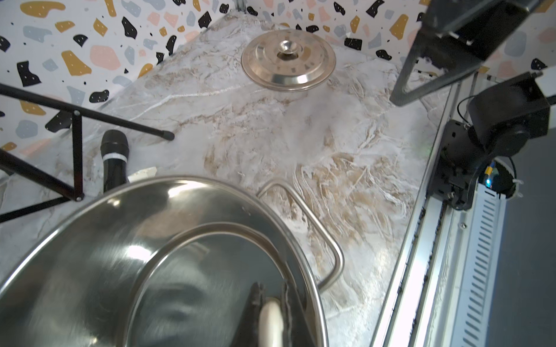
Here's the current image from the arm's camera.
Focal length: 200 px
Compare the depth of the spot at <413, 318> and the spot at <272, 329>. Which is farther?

The spot at <413, 318>

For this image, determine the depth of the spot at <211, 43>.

0.611 meters

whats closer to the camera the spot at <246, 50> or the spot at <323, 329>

The spot at <323, 329>

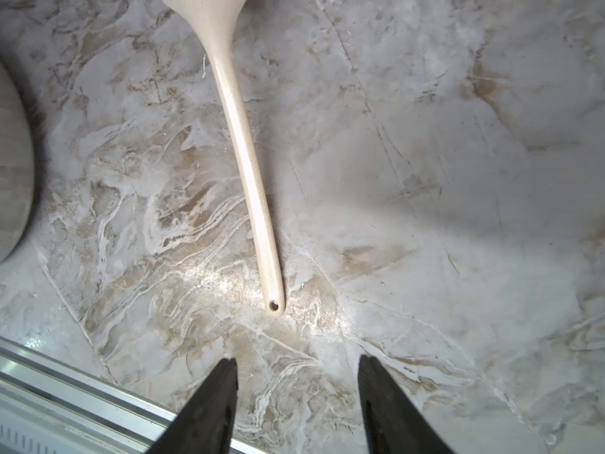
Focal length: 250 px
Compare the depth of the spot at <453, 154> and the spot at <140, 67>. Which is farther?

The spot at <140, 67>

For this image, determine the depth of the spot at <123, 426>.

0.271 meters

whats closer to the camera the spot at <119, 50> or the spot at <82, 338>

The spot at <119, 50>

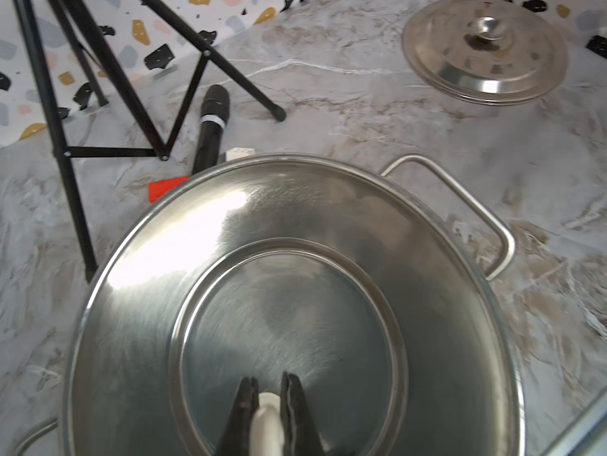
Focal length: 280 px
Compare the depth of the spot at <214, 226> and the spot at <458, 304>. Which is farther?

The spot at <214, 226>

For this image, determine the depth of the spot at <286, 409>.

0.078 meters

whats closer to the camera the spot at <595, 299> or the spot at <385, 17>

The spot at <595, 299>

